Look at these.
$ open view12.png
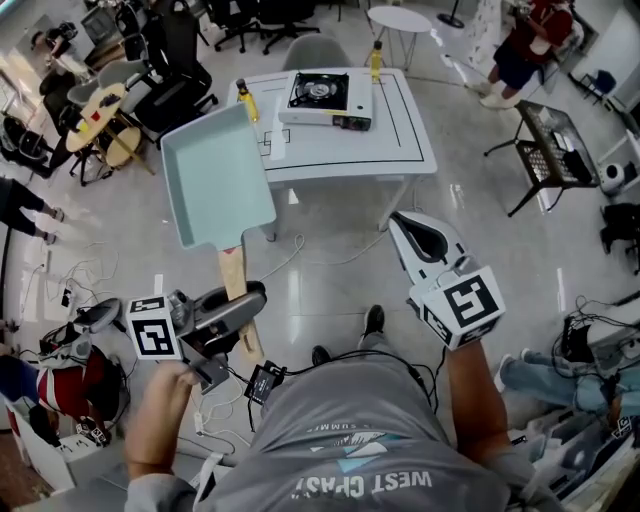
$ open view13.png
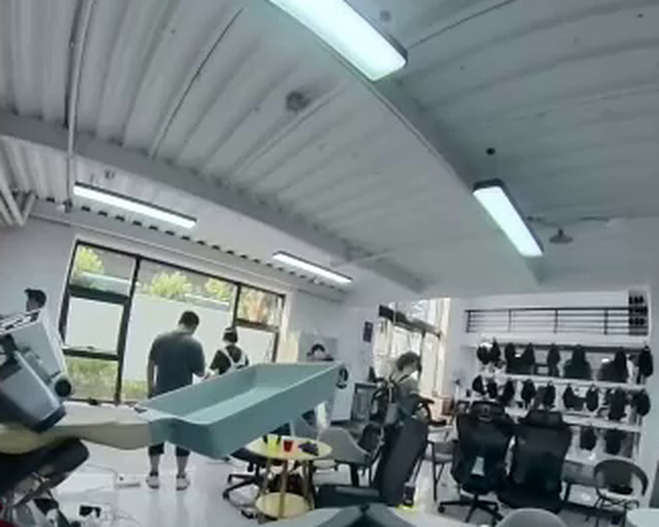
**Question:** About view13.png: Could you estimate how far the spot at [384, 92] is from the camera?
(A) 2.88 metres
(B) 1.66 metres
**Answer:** (B)

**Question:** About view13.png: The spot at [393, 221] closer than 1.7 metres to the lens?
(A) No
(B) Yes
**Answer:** (A)

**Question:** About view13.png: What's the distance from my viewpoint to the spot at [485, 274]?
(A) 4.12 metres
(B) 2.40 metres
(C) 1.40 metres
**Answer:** (A)

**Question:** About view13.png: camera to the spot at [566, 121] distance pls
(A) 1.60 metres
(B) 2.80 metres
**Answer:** (A)

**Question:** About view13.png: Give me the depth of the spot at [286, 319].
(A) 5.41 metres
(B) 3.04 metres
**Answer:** (A)

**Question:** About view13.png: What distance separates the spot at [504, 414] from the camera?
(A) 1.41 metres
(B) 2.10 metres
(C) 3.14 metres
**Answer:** (B)

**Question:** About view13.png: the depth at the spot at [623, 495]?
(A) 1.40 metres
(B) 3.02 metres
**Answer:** (A)

